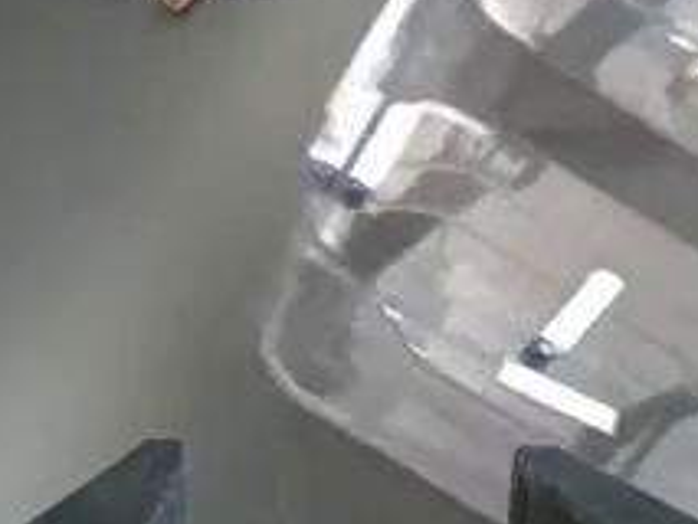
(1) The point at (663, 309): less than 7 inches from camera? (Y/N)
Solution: N
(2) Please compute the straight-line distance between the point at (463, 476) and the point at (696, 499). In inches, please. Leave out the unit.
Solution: 3.6
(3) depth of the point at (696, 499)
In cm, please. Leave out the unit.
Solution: 39.8
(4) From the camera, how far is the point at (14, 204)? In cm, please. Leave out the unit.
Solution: 36.7
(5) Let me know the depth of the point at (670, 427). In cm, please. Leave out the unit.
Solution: 40.8
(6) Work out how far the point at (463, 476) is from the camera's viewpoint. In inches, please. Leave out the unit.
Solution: 14.7
